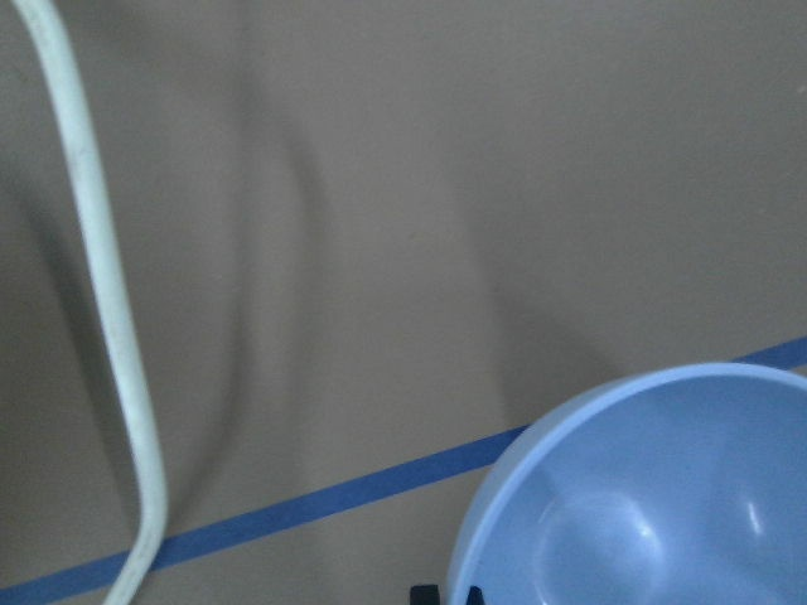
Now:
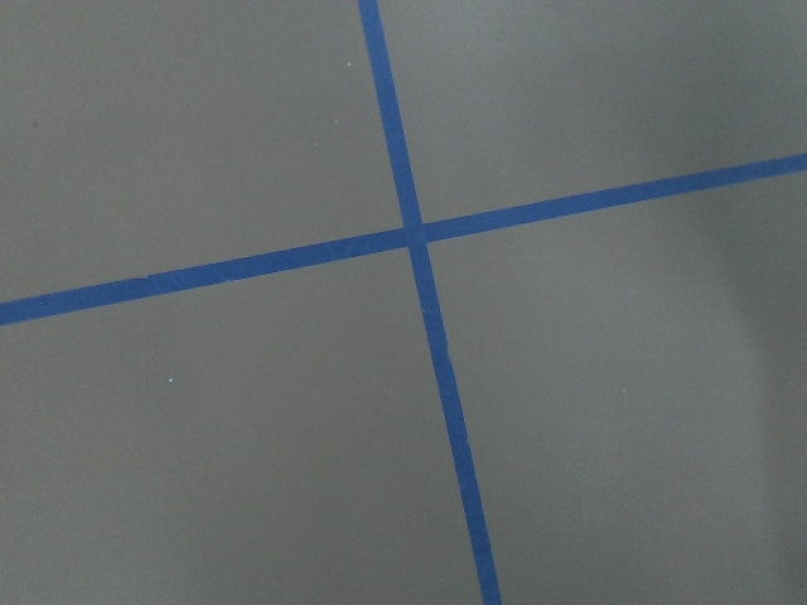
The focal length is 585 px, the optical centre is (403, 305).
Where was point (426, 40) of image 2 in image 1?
out of view
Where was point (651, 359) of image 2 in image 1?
out of view
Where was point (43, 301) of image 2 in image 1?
[429, 463]
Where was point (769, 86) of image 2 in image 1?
out of view
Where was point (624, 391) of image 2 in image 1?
out of view
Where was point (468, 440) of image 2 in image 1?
out of view
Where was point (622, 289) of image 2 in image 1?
out of view
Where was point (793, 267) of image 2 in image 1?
out of view
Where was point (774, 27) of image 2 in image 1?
out of view
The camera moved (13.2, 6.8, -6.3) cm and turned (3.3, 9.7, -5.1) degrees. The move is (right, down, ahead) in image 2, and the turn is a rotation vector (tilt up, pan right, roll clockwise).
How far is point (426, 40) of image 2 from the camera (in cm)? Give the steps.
Same point in image 1: out of view, so can't triangulate
Depth by eye ≈ 30.3 cm
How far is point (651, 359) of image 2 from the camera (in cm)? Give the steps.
Same point in image 1: out of view, so can't triangulate
Depth by eye ≈ 33.2 cm
